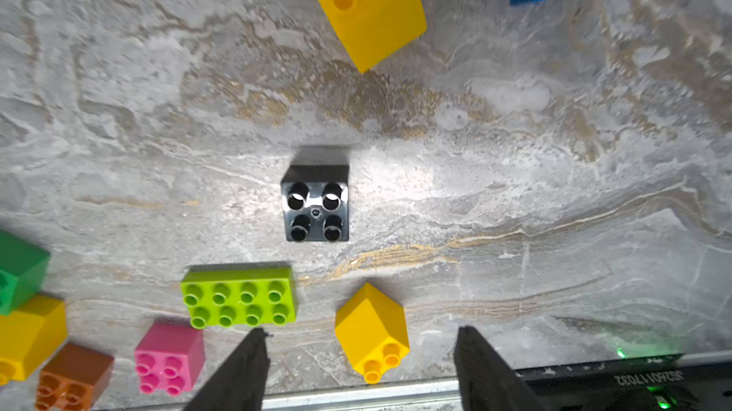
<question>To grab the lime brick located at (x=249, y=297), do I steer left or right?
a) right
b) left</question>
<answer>b</answer>
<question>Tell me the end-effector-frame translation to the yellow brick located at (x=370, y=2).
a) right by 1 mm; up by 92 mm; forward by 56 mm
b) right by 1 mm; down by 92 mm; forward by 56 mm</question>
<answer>a</answer>
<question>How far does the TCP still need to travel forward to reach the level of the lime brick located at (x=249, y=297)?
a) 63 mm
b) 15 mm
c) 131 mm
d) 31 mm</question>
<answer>a</answer>
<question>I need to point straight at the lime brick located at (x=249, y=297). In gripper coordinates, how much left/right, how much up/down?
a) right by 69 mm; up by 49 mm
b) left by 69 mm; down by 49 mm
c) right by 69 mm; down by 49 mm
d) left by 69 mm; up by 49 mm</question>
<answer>b</answer>
